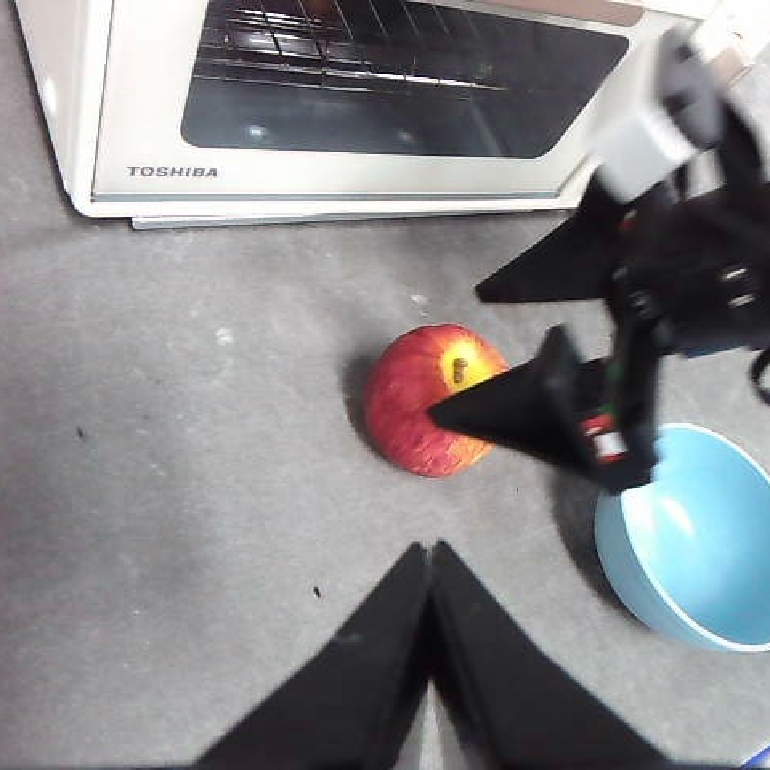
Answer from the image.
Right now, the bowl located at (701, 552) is 34.8 cm from the gripper tips.
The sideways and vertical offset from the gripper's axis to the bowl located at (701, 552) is 15.7 cm to the right and 16.9 cm down.
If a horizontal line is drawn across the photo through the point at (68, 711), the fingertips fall above it.
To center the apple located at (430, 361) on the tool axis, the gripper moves 0.1 cm to the left and 4.0 cm down.
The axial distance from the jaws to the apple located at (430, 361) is 22.5 cm.
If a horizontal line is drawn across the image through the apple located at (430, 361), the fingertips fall below it.
